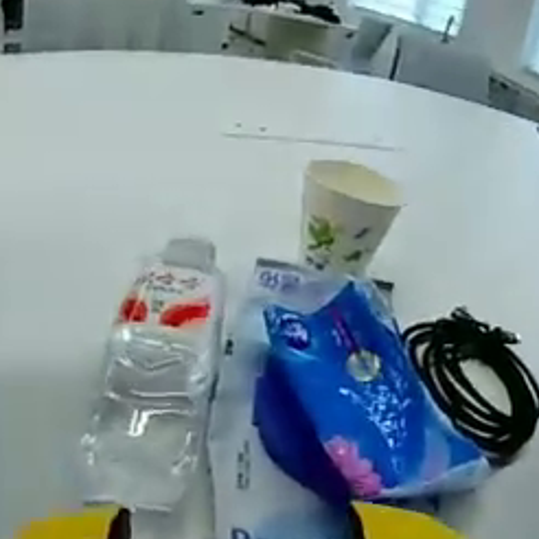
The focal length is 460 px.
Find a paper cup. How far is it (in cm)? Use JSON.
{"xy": [351, 202], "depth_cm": 28.8}
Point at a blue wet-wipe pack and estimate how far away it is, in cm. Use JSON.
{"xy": [347, 419], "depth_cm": 21.0}
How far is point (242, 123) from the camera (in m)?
0.609
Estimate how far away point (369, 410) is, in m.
0.218
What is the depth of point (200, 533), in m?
0.187
